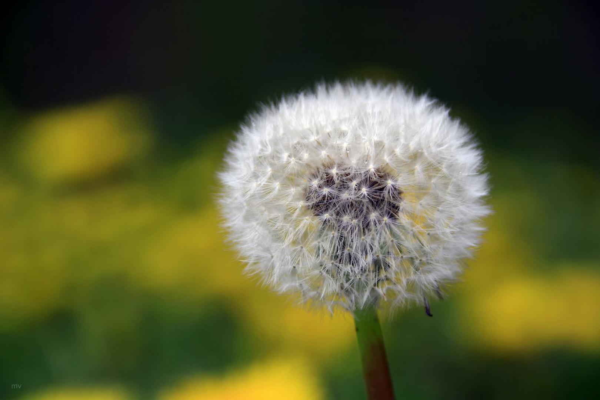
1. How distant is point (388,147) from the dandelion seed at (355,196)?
11 millimetres
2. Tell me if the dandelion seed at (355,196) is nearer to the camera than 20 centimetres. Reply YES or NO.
YES
